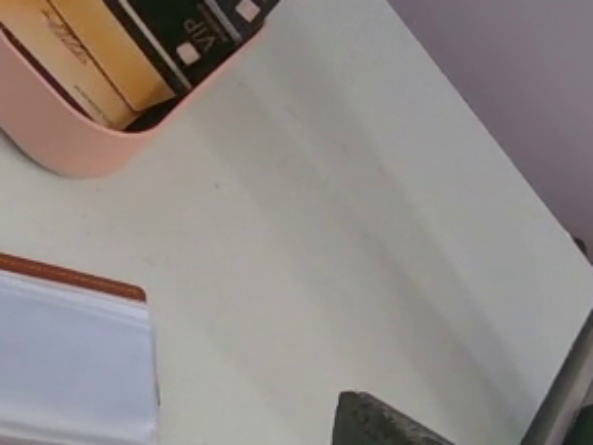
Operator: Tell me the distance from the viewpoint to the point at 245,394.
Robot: 0.404m
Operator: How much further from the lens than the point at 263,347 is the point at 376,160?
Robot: 0.160m
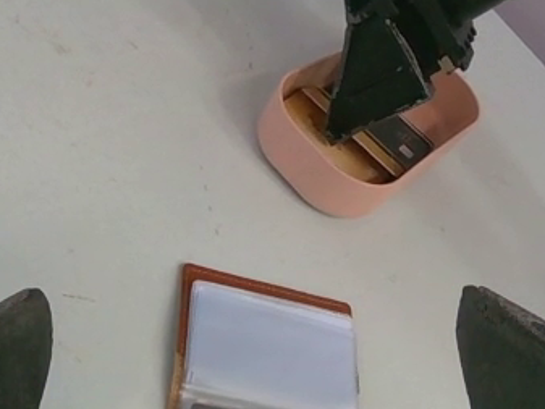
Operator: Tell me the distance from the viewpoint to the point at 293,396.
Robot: 0.351m
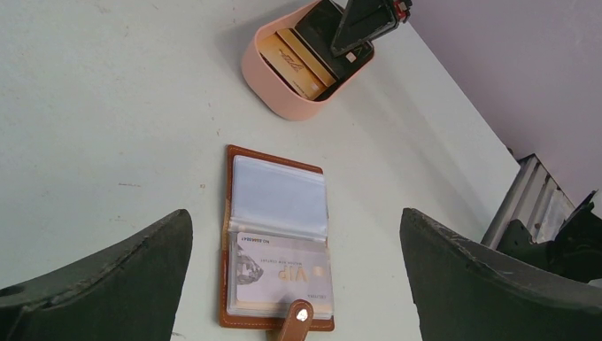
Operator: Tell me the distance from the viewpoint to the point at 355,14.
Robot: 0.443m
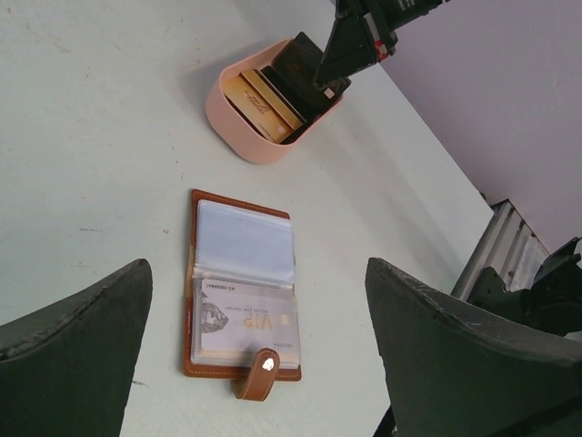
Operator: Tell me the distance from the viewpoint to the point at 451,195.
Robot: 0.623m
